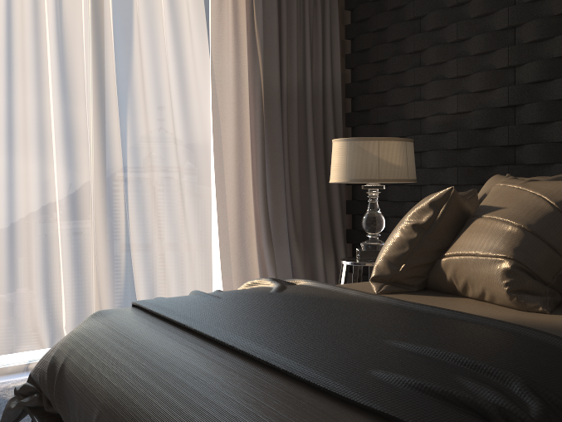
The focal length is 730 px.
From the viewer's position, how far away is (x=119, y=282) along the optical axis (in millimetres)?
4249

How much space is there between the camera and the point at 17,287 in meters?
3.96

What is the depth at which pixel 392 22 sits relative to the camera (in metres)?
4.50

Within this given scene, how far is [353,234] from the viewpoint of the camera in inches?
195

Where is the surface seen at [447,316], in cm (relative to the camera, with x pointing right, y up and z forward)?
(45, -29, 193)

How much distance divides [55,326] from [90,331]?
5.69 feet

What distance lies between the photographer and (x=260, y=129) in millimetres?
4638

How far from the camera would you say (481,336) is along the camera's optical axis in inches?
66.4

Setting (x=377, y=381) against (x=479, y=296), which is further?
(x=479, y=296)

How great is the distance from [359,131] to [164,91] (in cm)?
128

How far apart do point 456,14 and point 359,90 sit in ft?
3.49

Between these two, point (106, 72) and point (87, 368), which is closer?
point (87, 368)

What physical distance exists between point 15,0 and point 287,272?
218 cm

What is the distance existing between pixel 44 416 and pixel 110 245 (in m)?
1.85

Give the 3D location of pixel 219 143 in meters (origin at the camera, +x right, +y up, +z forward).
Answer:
(-0.37, 0.42, 4.58)

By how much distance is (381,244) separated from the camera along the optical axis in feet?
12.4

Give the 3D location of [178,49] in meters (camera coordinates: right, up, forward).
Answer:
(-0.60, 0.96, 4.45)

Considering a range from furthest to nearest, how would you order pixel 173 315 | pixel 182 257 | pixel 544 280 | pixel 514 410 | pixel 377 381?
pixel 182 257
pixel 173 315
pixel 544 280
pixel 377 381
pixel 514 410

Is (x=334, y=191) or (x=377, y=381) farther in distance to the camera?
(x=334, y=191)

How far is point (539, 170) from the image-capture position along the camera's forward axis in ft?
11.2

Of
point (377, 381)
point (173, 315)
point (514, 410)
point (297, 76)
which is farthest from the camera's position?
point (297, 76)

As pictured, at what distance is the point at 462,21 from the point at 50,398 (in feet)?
9.07

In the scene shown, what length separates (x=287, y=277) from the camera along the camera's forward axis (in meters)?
4.75
